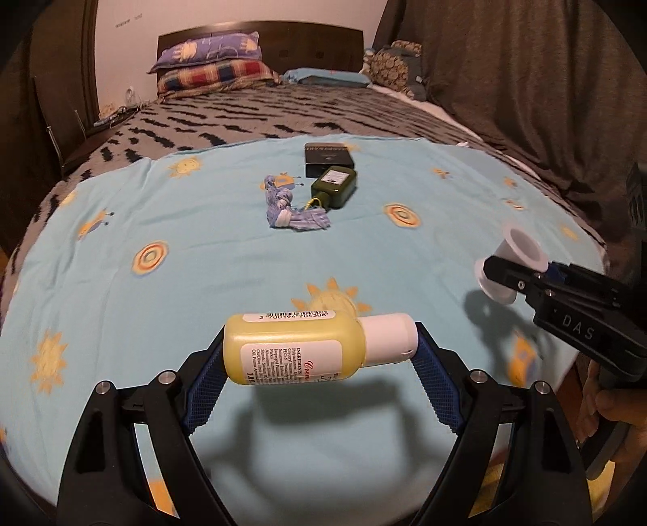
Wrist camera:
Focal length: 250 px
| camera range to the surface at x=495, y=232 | 280 millimetres |
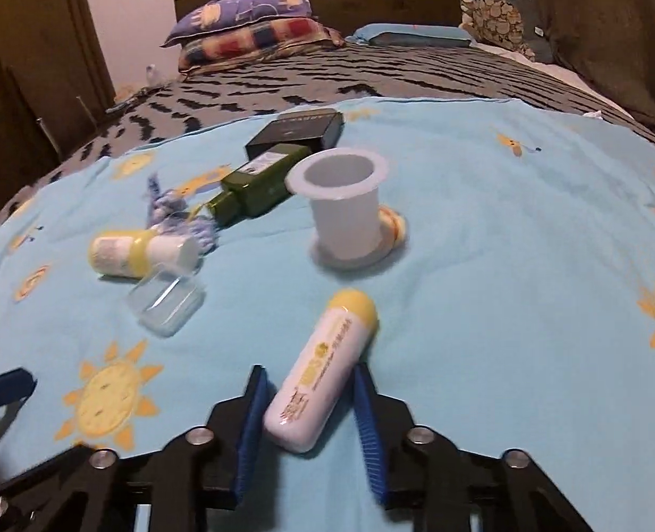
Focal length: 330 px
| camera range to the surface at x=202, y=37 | 1085 millimetres |
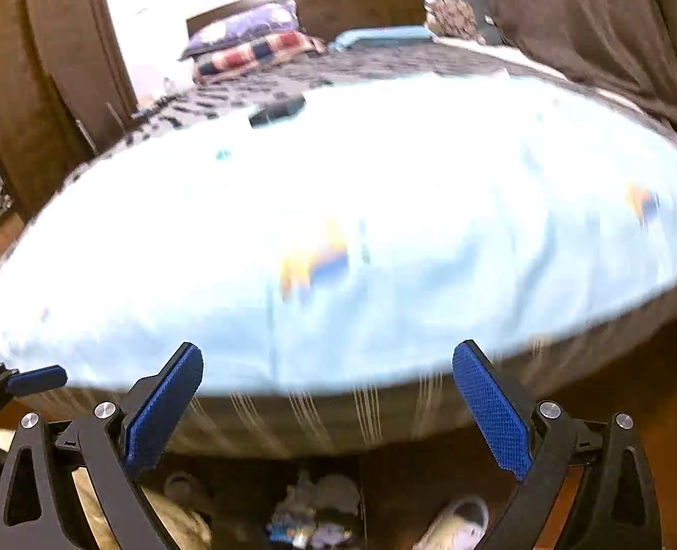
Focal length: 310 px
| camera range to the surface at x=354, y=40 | 1263 millimetres |
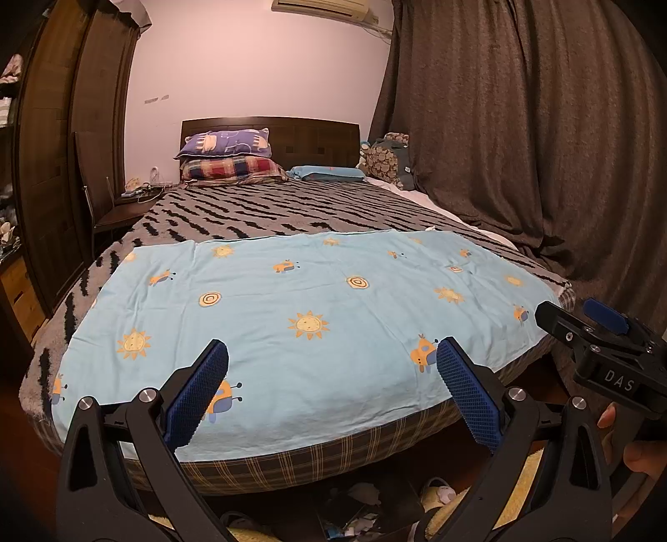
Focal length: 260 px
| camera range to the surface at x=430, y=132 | 1468 millimetres |
